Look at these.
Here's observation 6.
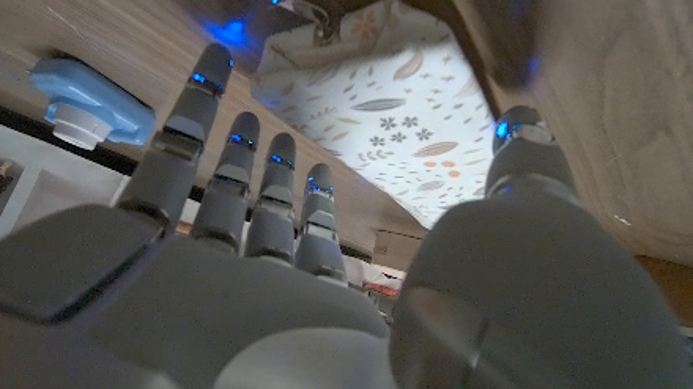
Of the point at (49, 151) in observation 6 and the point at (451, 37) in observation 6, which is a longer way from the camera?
point at (49, 151) in observation 6
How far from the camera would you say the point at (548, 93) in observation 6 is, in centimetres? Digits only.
13.8
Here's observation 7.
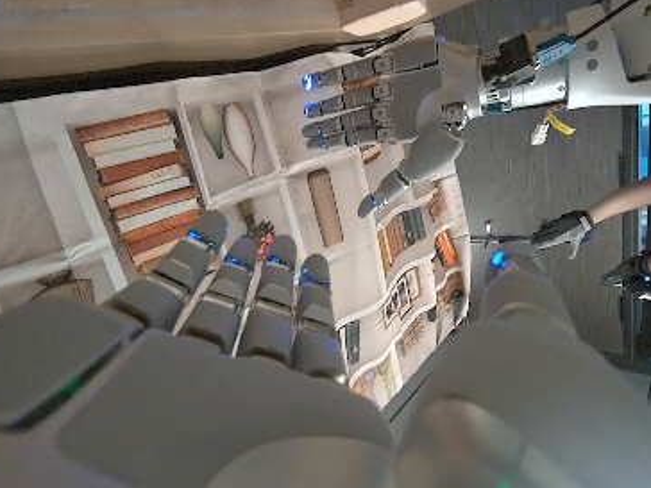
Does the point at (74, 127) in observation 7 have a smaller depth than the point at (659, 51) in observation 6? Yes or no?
No
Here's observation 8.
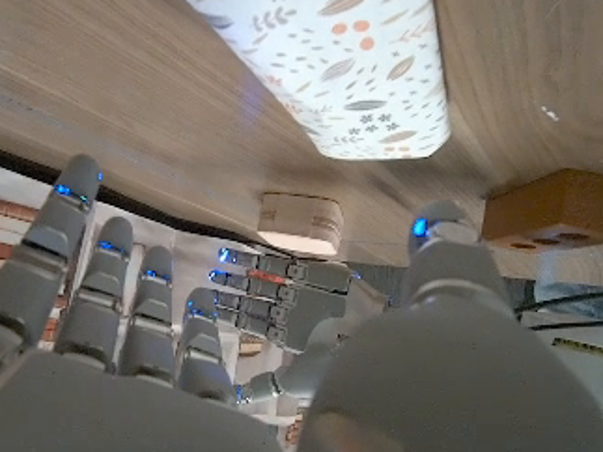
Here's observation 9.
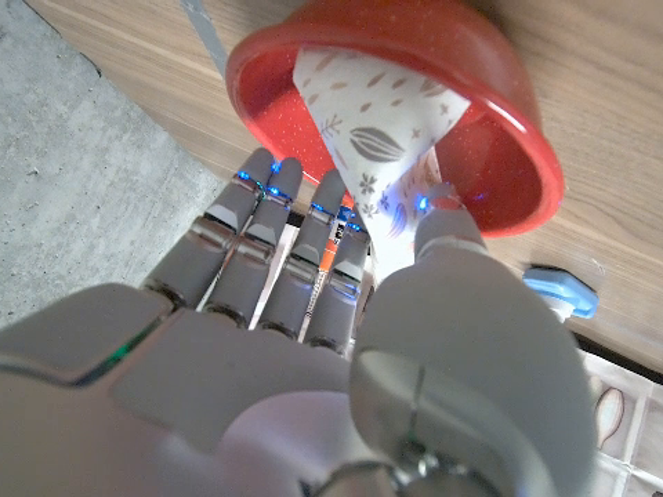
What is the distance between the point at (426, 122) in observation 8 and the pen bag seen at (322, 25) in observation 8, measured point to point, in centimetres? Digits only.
9.3
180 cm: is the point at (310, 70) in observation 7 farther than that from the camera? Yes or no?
No
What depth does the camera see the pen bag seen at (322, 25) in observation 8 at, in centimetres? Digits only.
18.0
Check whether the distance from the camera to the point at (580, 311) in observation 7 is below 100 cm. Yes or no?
No
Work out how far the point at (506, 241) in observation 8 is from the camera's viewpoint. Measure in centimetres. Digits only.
40.0
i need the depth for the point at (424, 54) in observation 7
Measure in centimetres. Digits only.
39.9
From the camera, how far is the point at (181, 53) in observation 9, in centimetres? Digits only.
25.4
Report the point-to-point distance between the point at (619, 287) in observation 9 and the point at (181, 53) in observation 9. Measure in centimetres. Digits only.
46.8
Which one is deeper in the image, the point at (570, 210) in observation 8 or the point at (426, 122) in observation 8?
point at (570, 210) in observation 8
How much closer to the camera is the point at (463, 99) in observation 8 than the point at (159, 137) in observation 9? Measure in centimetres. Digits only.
26.4
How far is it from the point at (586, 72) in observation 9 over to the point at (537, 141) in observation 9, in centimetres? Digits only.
6.4
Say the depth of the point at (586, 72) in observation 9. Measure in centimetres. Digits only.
12.7
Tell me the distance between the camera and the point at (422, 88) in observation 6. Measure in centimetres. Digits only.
12.4
